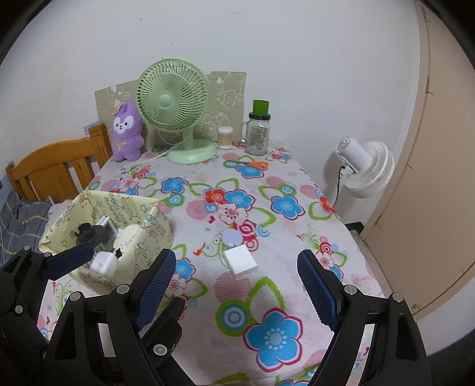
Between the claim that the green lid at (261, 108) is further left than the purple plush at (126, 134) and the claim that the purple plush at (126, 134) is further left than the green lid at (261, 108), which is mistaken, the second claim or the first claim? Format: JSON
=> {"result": "the first claim"}
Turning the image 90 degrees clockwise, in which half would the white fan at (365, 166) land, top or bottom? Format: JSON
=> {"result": "bottom"}
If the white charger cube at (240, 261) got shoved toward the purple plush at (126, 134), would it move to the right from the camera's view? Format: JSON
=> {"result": "no"}
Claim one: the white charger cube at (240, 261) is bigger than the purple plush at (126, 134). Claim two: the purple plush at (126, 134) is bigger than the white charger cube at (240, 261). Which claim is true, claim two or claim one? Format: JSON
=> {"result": "claim two"}
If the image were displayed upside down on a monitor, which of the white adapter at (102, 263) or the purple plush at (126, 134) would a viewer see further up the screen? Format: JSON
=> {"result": "the white adapter"}
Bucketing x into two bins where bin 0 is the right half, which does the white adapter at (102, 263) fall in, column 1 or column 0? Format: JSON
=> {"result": "column 1"}
